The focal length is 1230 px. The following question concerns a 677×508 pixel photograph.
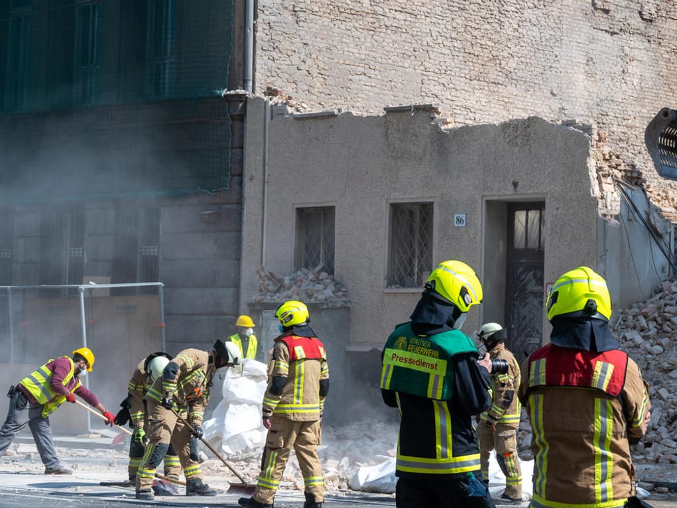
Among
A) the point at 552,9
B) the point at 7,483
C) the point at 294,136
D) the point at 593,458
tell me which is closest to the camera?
the point at 593,458

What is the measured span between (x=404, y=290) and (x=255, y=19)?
5382 millimetres

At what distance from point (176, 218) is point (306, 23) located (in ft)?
13.0

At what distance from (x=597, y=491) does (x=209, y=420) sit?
36.2 feet

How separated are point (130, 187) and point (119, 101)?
5.13 ft

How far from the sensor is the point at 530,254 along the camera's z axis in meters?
17.9

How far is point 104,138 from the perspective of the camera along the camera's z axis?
2218 cm

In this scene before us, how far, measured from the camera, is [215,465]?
15.1 metres

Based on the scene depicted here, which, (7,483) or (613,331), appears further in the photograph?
(613,331)

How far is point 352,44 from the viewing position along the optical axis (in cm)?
2114

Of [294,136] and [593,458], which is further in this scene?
[294,136]

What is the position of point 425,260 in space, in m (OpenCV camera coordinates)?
(1.31, 0.10, 18.53)

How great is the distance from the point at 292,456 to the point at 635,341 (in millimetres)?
4851

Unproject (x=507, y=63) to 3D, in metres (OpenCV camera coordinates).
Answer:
(3.12, -3.51, 22.72)

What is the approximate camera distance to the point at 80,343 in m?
21.3

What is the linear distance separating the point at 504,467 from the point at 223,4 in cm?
1134

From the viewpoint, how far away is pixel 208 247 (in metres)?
20.6

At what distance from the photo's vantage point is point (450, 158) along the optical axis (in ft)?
59.3

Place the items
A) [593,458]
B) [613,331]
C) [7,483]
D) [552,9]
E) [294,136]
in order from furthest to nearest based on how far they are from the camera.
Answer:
1. [552,9]
2. [294,136]
3. [613,331]
4. [7,483]
5. [593,458]

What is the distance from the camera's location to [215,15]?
808 inches

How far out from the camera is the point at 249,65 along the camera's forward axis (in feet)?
66.5

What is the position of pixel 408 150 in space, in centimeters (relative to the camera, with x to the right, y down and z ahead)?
(105, -155, 1852)

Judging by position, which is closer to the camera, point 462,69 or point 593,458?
point 593,458
